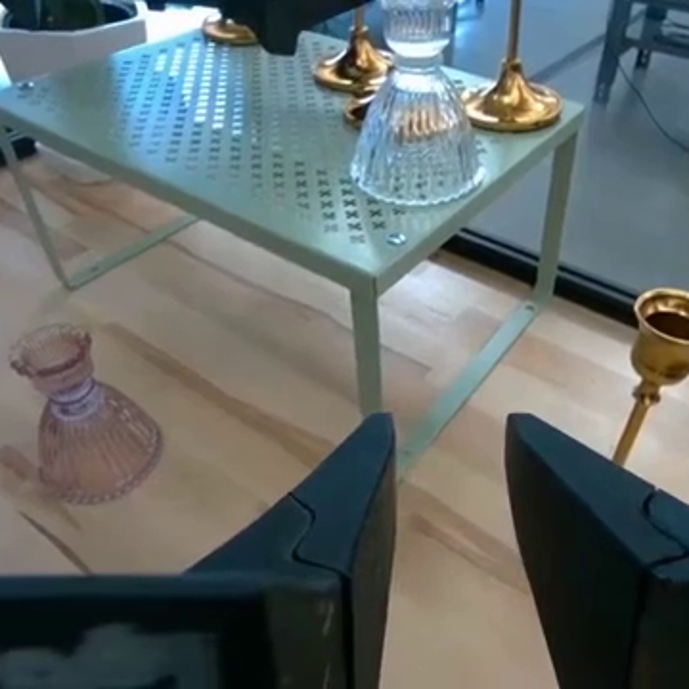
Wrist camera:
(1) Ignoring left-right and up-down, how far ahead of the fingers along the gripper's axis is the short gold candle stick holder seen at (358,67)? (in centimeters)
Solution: 35.8
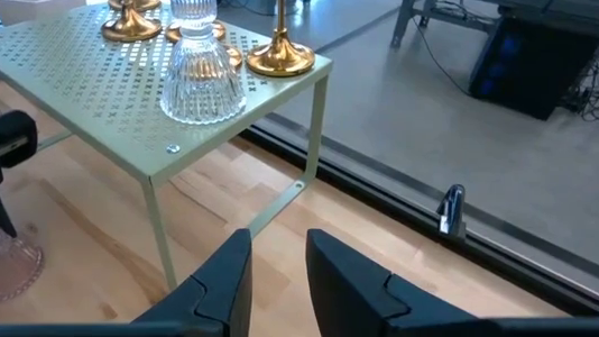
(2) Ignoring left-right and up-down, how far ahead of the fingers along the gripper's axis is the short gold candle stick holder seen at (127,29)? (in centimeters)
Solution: 32.9
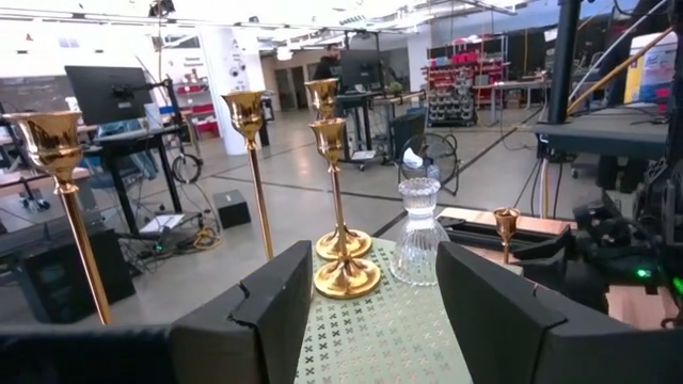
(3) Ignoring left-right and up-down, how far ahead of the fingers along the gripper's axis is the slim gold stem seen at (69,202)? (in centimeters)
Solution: 9.5
